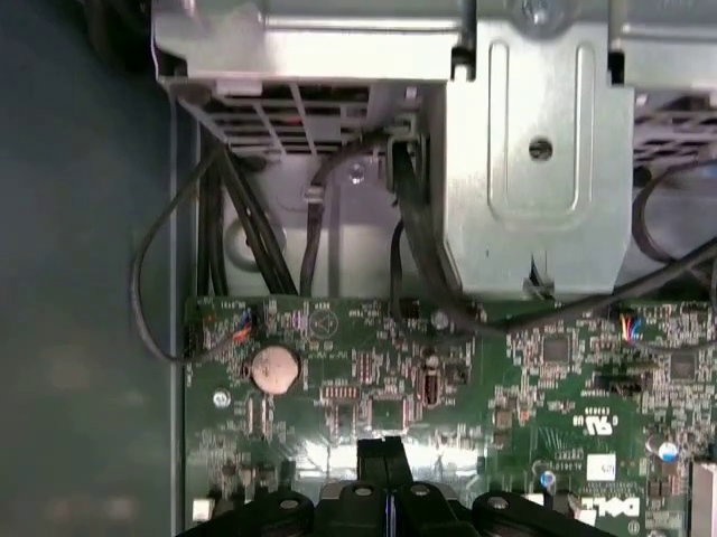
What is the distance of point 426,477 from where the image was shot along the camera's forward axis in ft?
0.64

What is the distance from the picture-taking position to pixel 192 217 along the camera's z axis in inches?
7.96

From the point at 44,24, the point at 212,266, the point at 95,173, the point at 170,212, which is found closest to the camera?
the point at 44,24

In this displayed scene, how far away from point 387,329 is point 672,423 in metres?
0.14

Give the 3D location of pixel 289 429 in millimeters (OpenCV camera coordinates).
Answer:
(-29, 68, 194)

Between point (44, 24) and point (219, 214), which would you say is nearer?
point (44, 24)

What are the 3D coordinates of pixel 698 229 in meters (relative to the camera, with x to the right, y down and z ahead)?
(0.162, -0.021, 0.208)

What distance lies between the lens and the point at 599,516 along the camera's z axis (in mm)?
198

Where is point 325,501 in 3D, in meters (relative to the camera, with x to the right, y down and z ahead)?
(-0.007, 0.054, 0.104)

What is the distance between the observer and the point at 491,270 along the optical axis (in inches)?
4.38

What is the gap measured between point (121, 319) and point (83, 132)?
0.192ft

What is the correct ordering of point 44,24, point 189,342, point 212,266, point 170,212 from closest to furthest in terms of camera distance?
point 44,24 → point 170,212 → point 189,342 → point 212,266

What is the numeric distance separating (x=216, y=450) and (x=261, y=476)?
0.02 meters

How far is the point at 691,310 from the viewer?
0.645 ft

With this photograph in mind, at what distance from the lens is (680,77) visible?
4.46 inches

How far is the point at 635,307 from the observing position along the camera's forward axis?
19.6 centimetres

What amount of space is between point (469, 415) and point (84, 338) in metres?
0.15

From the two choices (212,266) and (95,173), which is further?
(212,266)

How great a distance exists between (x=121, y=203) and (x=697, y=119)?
0.610ft

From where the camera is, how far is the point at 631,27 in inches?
4.37

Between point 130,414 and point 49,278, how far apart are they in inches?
2.47

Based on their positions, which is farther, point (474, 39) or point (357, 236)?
point (357, 236)

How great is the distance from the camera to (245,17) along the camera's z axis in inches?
4.32
